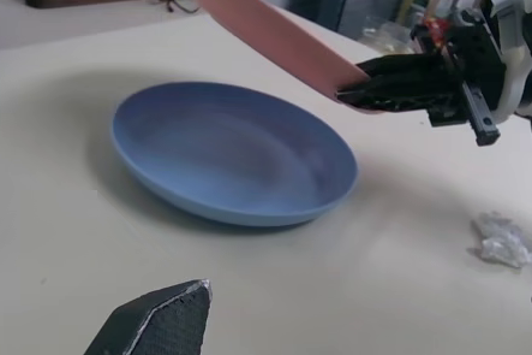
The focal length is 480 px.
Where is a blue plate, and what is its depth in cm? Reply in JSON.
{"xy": [232, 151], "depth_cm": 39.4}
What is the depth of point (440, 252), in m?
0.376
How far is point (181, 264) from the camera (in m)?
0.288
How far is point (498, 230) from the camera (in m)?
0.410
